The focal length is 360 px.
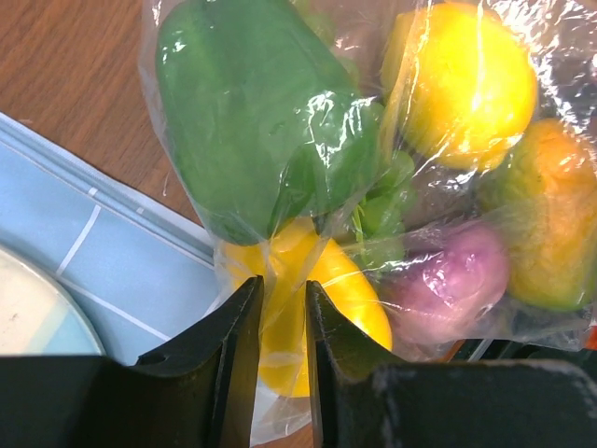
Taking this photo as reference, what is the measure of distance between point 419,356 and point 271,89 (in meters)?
0.189

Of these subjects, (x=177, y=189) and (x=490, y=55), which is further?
(x=177, y=189)

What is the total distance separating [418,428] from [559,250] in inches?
7.86

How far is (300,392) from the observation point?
0.531ft

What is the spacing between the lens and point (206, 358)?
7.1cm

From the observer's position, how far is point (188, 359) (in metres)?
0.071

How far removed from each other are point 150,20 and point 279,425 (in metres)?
0.247

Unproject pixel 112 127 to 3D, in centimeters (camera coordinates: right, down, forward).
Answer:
(-10.3, -5.4, 19.4)

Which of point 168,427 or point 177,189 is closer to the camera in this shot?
point 168,427

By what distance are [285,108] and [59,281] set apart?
0.169 m

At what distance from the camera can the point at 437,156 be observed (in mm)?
190

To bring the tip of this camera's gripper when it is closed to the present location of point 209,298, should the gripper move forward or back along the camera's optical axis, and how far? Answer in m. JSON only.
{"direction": "forward", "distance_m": 0.069}

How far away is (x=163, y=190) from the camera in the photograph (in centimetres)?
20.4

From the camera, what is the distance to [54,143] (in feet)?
0.626

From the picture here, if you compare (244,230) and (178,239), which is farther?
(178,239)

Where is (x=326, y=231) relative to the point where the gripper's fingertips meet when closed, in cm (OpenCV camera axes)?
(1.8, -2.3, 0.5)

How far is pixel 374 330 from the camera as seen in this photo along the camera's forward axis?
6.25 inches

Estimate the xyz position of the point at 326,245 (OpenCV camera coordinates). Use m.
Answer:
(0.010, 0.008, 0.159)

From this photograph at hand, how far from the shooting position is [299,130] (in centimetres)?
12.0

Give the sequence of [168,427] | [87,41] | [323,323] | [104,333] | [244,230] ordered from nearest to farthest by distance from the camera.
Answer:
[168,427], [323,323], [244,230], [87,41], [104,333]

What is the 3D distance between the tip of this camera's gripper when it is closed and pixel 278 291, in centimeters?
0.5

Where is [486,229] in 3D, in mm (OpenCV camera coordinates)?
(102, 1, 203)

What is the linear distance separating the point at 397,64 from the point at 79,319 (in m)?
0.213

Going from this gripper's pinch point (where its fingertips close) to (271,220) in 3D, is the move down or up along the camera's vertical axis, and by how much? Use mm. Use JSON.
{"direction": "up", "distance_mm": 27}

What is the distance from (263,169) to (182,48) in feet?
0.172

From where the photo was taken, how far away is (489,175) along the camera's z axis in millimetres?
197

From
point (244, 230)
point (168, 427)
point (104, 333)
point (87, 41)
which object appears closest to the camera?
point (168, 427)
